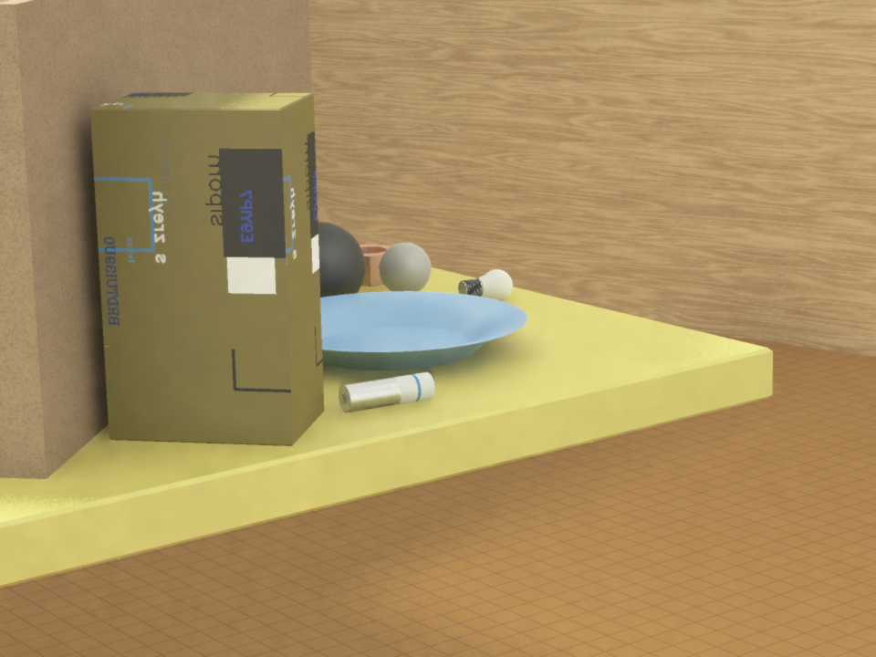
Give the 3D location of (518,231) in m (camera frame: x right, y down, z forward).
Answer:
(0.206, -0.248, 5.335)

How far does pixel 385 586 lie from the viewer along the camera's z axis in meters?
3.389

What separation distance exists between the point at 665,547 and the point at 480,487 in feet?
1.537

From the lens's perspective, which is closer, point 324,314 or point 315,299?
point 315,299

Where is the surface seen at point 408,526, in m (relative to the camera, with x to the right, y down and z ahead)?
(-0.052, 0.349, 3.680)

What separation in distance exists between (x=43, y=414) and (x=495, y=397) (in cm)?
25.1

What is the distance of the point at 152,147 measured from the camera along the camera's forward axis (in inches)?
39.43

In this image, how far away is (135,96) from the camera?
1.047 m

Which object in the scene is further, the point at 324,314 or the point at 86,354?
the point at 324,314

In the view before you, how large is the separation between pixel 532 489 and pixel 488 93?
1.688m

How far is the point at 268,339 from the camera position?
1013 mm

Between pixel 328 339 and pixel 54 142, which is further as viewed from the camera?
pixel 328 339

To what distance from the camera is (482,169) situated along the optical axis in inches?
211.24

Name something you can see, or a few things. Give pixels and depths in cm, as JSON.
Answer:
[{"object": "battery", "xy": [386, 391], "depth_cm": 108.4}, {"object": "bulb", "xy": [488, 286], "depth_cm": 132.4}]

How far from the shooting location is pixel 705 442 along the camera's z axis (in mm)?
4156

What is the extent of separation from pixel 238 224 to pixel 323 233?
29.0cm

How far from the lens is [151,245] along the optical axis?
1013mm

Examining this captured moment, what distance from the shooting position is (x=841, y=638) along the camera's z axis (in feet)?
10.267
